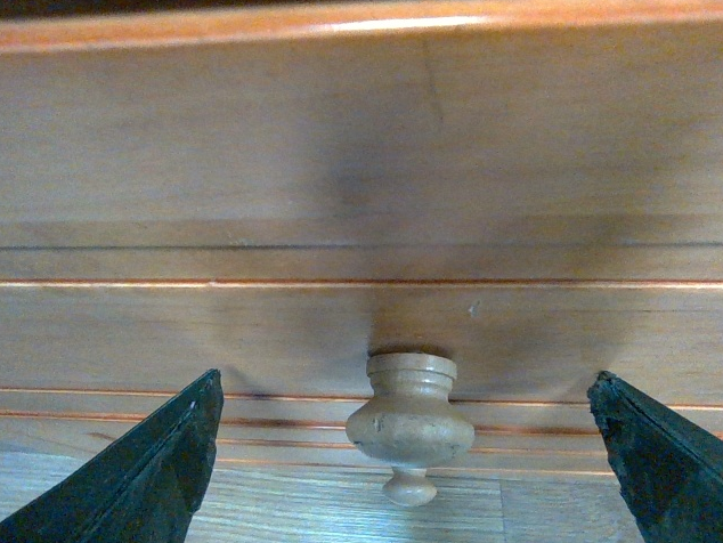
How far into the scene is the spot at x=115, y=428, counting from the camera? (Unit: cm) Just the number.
17.1
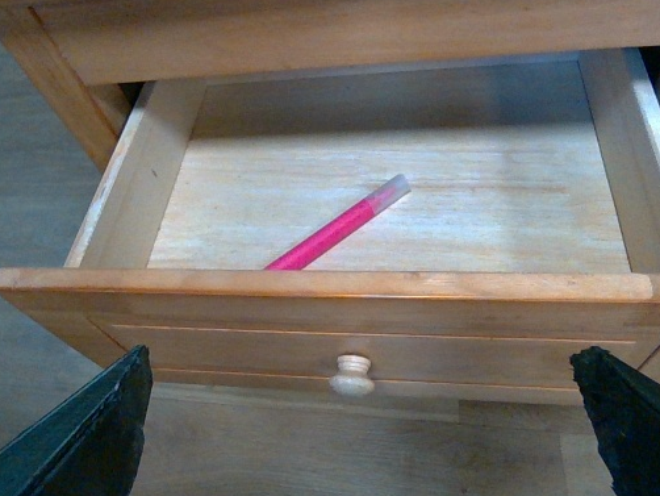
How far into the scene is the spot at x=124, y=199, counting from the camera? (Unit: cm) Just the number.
35.8
